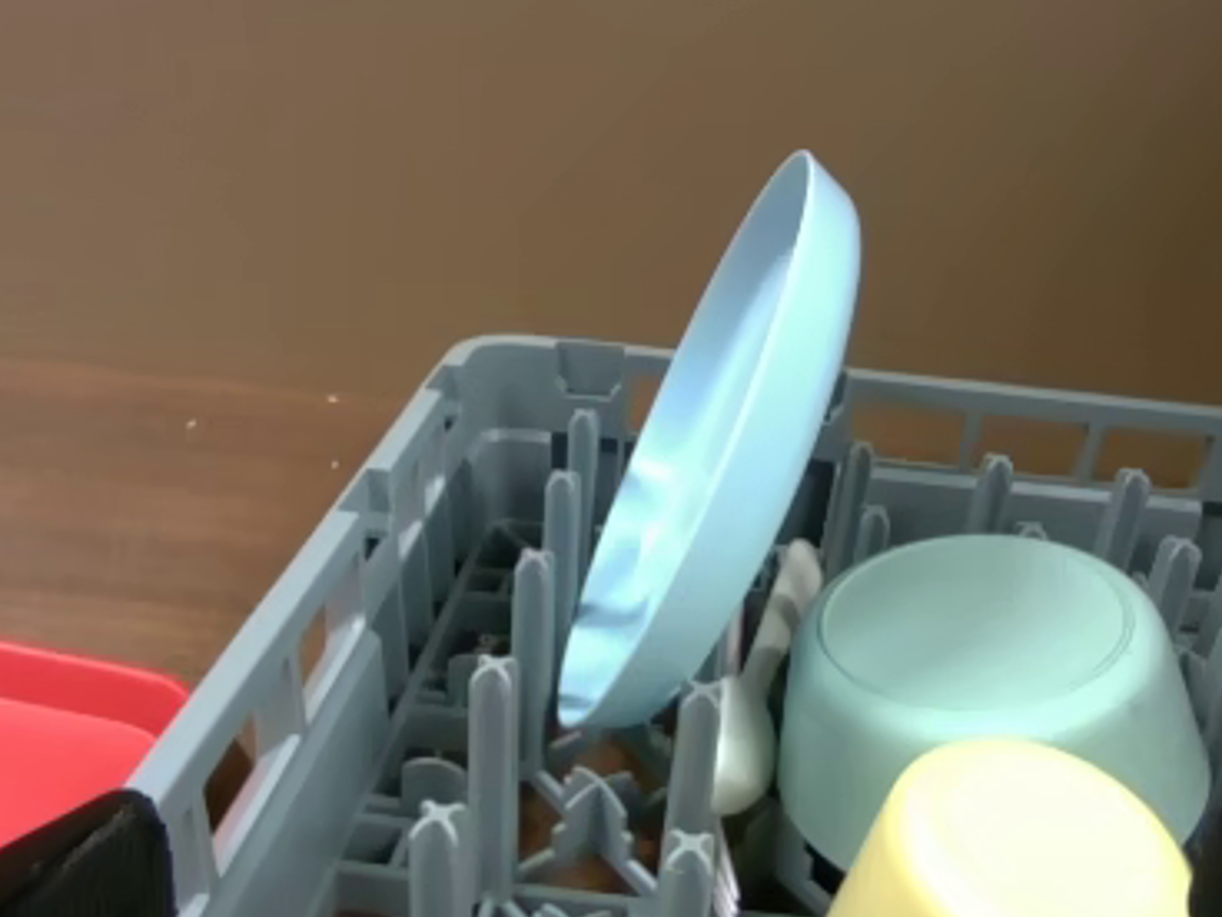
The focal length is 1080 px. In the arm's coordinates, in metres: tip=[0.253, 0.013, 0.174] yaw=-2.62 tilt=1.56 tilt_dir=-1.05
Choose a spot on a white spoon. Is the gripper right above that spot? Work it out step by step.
White spoon: pixel (745, 739)
Going straight down, the gripper lands: below the image
Gap right in the image ≈ 0.028 m
Gap up in the image ≈ 0.169 m
Image right, in the arm's axes = (cos(yaw), sin(yaw)) = (cos(-2.62), sin(-2.62)) = (-0.867, -0.498)
Image up, in the arm's axes = (-sin(yaw), cos(yaw)) = (0.498, -0.867)
Move = gap right × image right + gap up × image up = 0.028 × (-0.867, -0.498) + 0.169 × (0.498, -0.867) = (0.060, -0.160) m
New position = tip + move = (0.253, 0.013) + (0.060, -0.160) = (0.313, -0.147) m
Length of the move = √(0.060² + (-0.160)²) = 0.171 m
Lined up (within 0.02 m)? 0.171 ≥ 0.02, so no
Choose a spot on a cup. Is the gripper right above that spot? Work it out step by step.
Cup: pixel (1011, 905)
Going straight down, the gripper lands: below the image
Gap right in the image ≈ 0.062 m
Gap up in the image ≈ 0.061 m
Image right, in the arm's axes = (cos(yaw), sin(yaw)) = (cos(-2.62), sin(-2.62)) = (-0.867, -0.498)
Image up, in the arm's axes = (-sin(yaw), cos(yaw)) = (0.498, -0.867)
Move = gap right × image right + gap up × image up = 0.062 × (-0.867, -0.498) + 0.061 × (0.498, -0.867) = (-0.023, -0.084) m
New position = tip + move = (0.253, 0.013) + (-0.023, -0.084) = (0.230, -0.071) m
Length of the move = √((-0.023)² + (-0.084)²) = 0.087 m
Lined up (within 0.02 m)? 0.087 ≥ 0.02, so no
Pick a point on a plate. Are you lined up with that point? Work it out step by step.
Plate: pixel (728, 456)
Going straight down, the gripper lands: below the image
Gap right in the image ≈ 0.012 m
Gap up in the image ≈ 0.148 m
Image right, in the arm's axes = (cos(yaw), sin(yaw)) = (cos(-2.62), sin(-2.62)) = (-0.867, -0.498)
Image up, in the arm's axes = (-sin(yaw), cos(yaw)) = (0.498, -0.867)
Move = gap right × image right + gap up × image up = 0.012 × (-0.867, -0.498) + 0.148 × (0.498, -0.867) = (0.063, -0.134) m
New position = tip + move = (0.253, 0.013) + (0.063, -0.134) = (0.316, -0.121) m
Length of the move = √(0.063² + (-0.134)²) = 0.148 m
Lined up (within 0.02 m)? 0.148 ≥ 0.02, so no
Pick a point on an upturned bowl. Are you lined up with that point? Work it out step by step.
Upturned bowl: pixel (994, 686)
Going straight down, the gripper lands: below the image
Gap right in the image ≈ 0.083 m
Gap up in the image ≈ 0.143 m
Image right, in the arm's axes = (cos(yaw), sin(yaw)) = (cos(-2.62), sin(-2.62)) = (-0.867, -0.498)
Image up, in the arm's axes = (-sin(yaw), cos(yaw)) = (0.498, -0.867)
Move = gap right × image right + gap up × image up = 0.083 × (-0.867, -0.498) + 0.143 × (0.498, -0.867) = (-0.001, -0.165) m
New position = tip + move = (0.253, 0.013) + (-0.001, -0.165) = (0.252, -0.152) m
Length of the move = √((-0.001)² + (-0.165)²) = 0.165 m
Lined up (within 0.02 m)? 0.165 ≥ 0.02, so no
